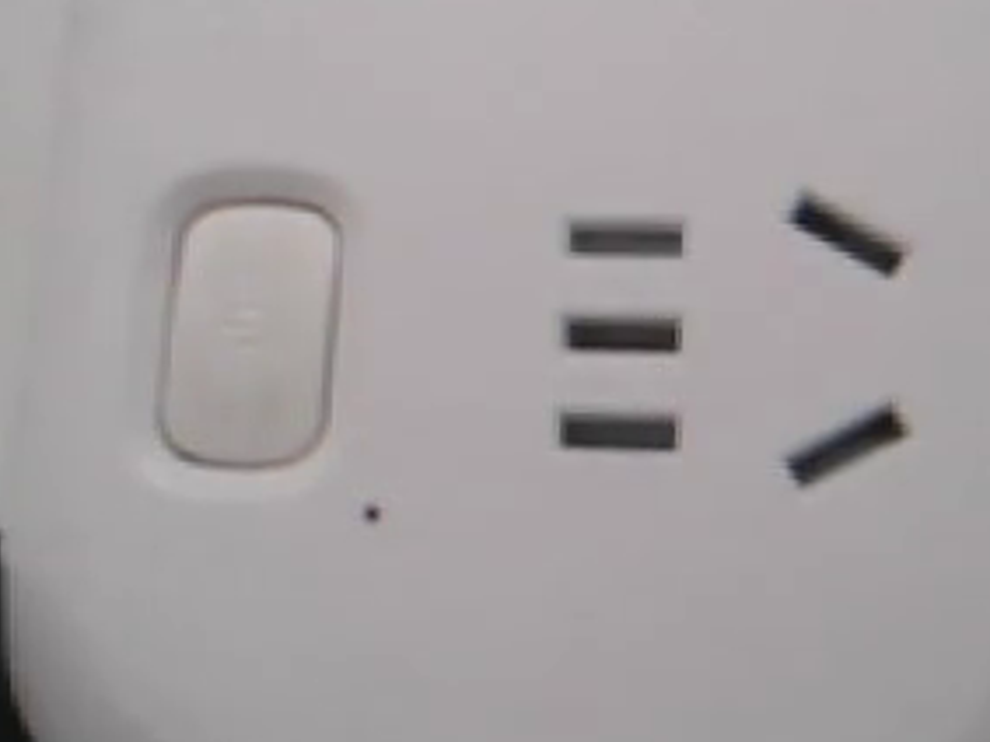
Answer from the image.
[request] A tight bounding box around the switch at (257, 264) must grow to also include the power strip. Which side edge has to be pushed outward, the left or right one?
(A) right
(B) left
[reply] A
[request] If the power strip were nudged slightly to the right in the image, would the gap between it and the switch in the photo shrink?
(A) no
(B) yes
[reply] A
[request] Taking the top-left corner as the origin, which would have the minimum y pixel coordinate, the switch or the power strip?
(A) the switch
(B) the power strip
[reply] A
